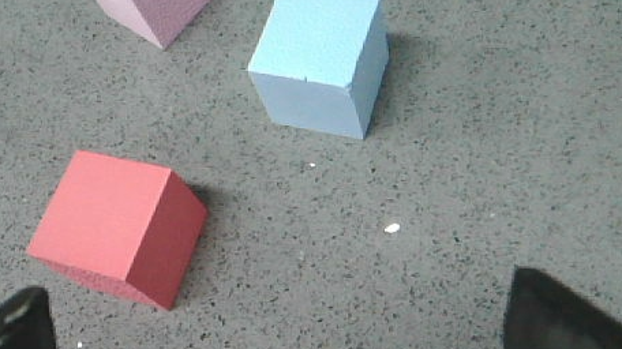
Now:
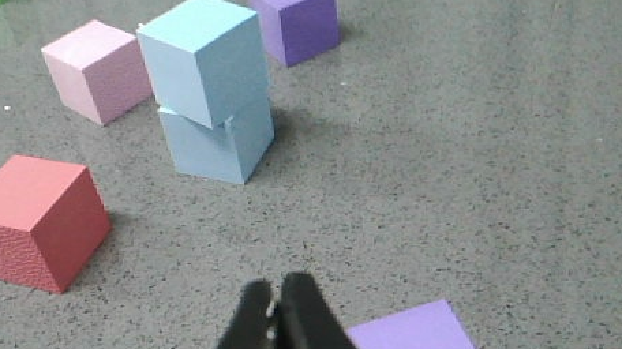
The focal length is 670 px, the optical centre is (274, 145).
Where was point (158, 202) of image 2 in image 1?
[257, 171]
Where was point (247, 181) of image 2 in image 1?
[365, 137]
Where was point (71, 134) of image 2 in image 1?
[127, 63]
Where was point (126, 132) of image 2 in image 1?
[195, 59]
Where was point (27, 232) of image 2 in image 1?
[122, 279]
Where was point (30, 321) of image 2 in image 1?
out of view
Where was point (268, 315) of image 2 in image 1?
on the gripper
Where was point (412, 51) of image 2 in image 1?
out of view
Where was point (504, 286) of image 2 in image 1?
out of view
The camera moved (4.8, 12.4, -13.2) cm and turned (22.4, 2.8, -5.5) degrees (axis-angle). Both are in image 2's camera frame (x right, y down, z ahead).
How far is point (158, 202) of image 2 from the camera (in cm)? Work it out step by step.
Match in image 1: (257, 171)
Lens distortion: small
Corrected for the turn = (257, 171) rotated by (-22.4, -2.8, 5.5) degrees = (204, 448)
Shift in y = 448 - 202 = 246 px
Pixels from centre = 448 - 145 = 303 px
Depth = (focal length × move down - pixels from centre × move ahead) / shift = (670 × 12.4 - 303 × (-13.2)) / 246 = (8308 - (-3999.6)) / 246 = 12307.6 / 246 = 50.0 cm
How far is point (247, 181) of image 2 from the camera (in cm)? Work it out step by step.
Match in image 1: (365, 137)
Lens distortion: small
Corrected for the turn = (365, 137) rotated by (-22.4, -2.8, 5.5) degrees = (324, 419)
Shift in y = 419 - 181 = 238 px
Pixels from centre = 419 - 145 = 274 px
Depth = (focal length × move down - pixels from centre × move ahead) / shift = (670 × 12.4 - 274 × (-13.2)) / 238 = (8308 - (-3616.8)) / 238 = 11924.8 / 238 = 50.1 cm
